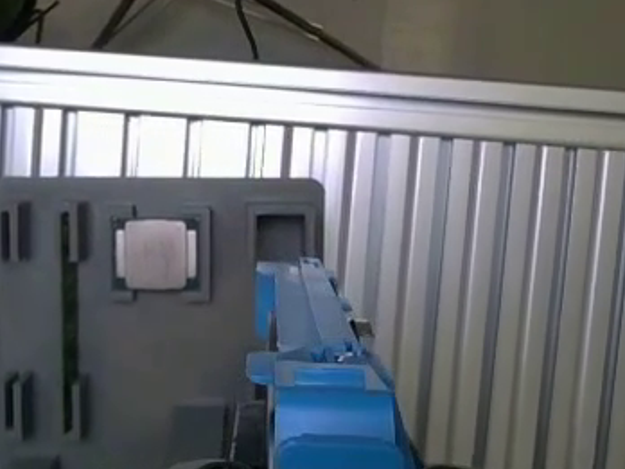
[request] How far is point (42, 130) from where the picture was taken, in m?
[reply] 0.436 m
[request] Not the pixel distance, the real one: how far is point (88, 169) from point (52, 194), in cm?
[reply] 2.8 cm
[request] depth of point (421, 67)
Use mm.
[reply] 1265 mm
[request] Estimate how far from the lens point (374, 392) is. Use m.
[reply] 0.121 m
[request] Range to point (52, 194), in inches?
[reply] 16.9 in
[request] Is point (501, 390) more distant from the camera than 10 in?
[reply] yep
